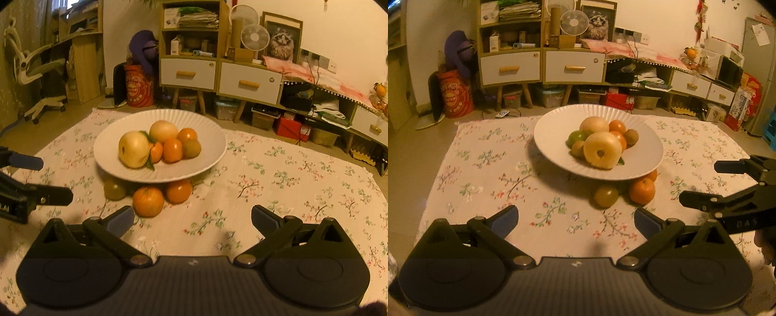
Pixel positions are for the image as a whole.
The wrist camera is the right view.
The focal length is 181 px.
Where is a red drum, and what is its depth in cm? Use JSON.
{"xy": [456, 95], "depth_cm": 95.0}
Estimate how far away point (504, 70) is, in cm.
90.6
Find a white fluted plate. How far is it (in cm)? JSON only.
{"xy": [553, 136], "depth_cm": 29.3}
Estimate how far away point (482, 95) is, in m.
1.062
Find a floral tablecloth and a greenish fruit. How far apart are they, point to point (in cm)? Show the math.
Floral tablecloth: pixel (485, 185), depth ≈ 23.2 cm
Greenish fruit: pixel (606, 196), depth ≈ 21.9 cm
Difference in the image plane ≈ 16.5 cm
Depth difference = 23.2 - 21.9 = 1.3 cm
Distance = sqrt(difference in the image plane^2 + depth difference^2) = sqrt(16.5^2 + 1.3^2) = 16.6 cm
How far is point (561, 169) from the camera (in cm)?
27.2
